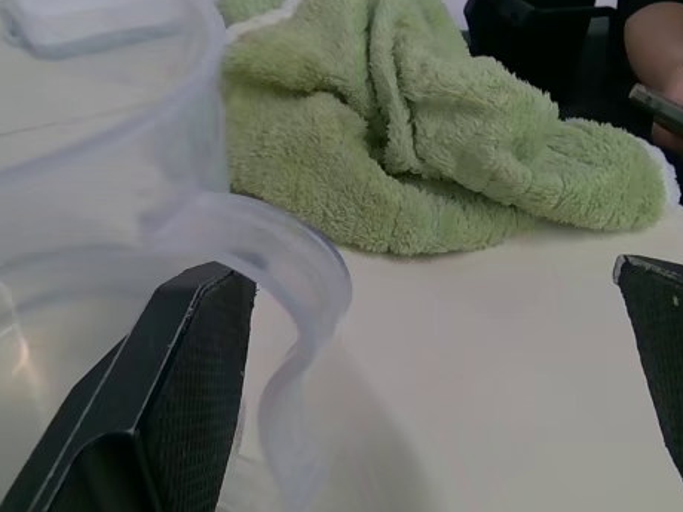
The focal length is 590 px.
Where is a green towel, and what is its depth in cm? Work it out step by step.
Location: (434, 156)
Edge pixels: (352, 247), (493, 59)
Span in the image = √((493 − 352)² + (247 − 59)²) = 235 px
Physical span ≈ 8.1 cm
Distance = focal length × physical span ÷ span in the image = 590 × 8.1 ÷ 235 = 20.3 cm
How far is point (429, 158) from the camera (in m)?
0.20
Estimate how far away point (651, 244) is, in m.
0.23
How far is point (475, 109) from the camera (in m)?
0.20
